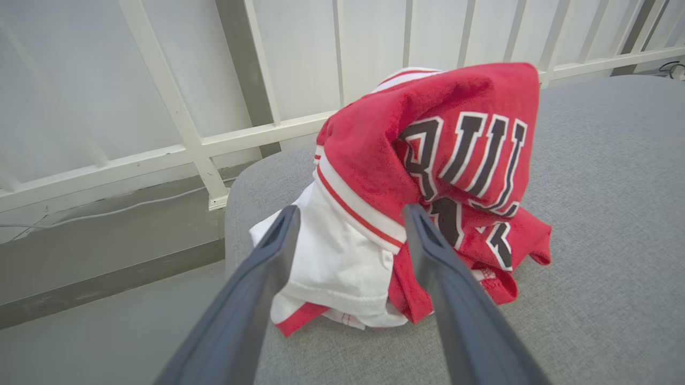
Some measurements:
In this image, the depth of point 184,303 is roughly 21.7 in.
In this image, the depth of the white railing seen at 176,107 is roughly 22.2 in.
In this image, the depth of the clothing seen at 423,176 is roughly 5.4 in.
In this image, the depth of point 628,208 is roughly 9.2 in.
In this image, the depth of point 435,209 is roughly 6.4 in.
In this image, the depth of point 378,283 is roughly 5.9 in.
